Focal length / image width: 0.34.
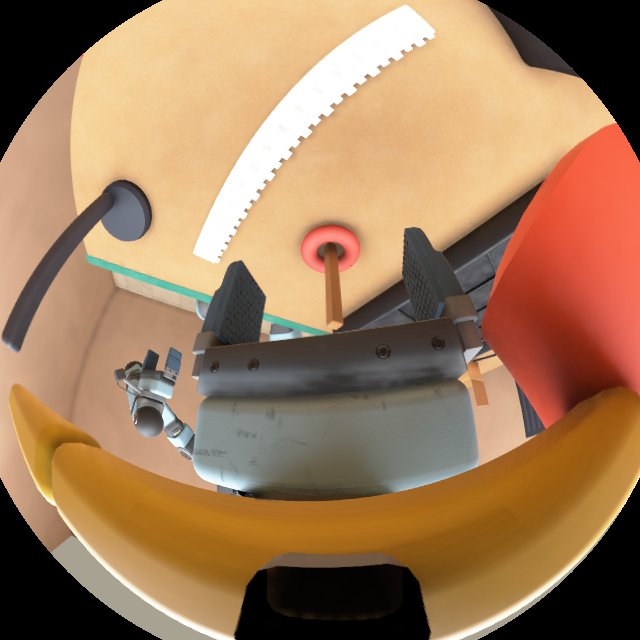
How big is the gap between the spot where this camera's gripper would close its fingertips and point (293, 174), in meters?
0.185

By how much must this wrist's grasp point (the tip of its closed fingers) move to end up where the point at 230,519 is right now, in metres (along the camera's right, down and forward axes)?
(-0.014, 0.057, -0.111)

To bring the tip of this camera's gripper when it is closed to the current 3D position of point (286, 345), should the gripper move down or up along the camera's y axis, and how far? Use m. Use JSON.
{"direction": "down", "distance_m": 0.042}

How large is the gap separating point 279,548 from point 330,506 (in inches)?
0.44

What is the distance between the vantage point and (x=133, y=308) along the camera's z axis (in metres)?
1.416

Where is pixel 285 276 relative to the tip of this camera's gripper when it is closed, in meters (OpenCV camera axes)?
(-0.067, -0.047, 0.262)

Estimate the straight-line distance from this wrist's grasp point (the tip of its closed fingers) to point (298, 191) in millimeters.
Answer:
186

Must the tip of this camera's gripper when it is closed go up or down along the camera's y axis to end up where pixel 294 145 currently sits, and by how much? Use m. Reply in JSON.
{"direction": "up", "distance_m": 0.169}

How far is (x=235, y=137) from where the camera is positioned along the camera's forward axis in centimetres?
17.6

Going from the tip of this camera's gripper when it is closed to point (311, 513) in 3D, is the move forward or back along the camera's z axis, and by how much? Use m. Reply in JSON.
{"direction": "back", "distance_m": 0.108}

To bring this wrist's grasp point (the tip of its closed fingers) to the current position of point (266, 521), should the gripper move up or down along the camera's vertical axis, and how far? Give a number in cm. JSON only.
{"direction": "down", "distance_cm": 5.7}

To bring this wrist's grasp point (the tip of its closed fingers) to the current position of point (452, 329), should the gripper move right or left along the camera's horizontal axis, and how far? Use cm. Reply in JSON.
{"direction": "right", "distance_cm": 3.9}

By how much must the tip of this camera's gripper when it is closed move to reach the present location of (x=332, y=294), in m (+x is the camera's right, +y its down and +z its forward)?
(0.012, 0.002, 0.136)

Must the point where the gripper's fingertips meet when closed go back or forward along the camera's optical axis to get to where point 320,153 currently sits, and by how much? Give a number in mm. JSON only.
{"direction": "forward", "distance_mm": 77}

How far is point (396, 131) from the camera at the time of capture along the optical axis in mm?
172

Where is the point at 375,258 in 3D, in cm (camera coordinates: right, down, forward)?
(9.6, -10.6, 35.1)

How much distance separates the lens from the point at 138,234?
25.0 centimetres

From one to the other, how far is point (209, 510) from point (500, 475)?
3.7 centimetres

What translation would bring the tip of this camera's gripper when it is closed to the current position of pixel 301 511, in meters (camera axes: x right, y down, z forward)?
(-0.006, 0.058, -0.107)
